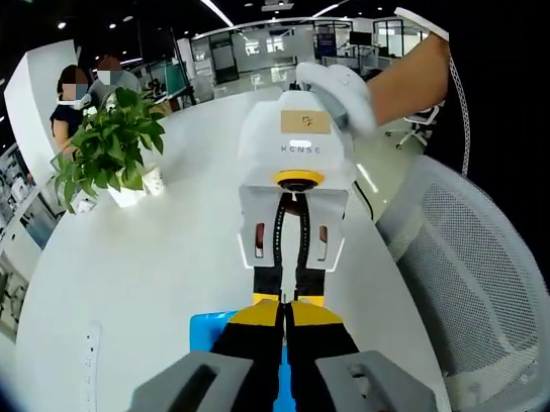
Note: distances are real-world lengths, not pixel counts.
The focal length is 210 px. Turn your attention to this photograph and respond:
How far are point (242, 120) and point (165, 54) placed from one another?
1090mm

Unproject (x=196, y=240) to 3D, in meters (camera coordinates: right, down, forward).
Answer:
(-0.160, 0.071, 0.411)

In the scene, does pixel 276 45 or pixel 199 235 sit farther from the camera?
pixel 276 45

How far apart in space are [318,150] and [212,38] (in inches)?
239.95

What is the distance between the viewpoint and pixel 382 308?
10.05 inches

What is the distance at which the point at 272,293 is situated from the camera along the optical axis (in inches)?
6.11

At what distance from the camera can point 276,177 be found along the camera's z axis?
11.1 centimetres

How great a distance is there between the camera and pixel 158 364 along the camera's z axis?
8.87 inches

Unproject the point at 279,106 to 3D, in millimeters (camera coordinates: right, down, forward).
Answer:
(2, -54, 106)

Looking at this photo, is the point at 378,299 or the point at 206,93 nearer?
the point at 378,299

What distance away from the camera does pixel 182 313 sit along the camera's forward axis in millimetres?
294

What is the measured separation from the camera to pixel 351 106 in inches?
3.92

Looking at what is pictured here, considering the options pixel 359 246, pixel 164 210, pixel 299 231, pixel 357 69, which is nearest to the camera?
pixel 359 246

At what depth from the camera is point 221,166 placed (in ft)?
2.040

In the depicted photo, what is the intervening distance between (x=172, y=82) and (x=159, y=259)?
1470 millimetres

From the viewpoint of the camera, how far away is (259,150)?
4.07 inches

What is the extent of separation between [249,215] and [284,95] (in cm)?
9.2

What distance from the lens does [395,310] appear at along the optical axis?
9.73 inches

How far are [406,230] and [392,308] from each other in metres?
0.143

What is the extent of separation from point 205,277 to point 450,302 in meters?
0.402

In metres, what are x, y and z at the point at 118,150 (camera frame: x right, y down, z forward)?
(-0.342, -0.119, 0.363)

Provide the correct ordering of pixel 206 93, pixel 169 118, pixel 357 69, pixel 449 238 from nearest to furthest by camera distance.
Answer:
pixel 449 238, pixel 169 118, pixel 206 93, pixel 357 69
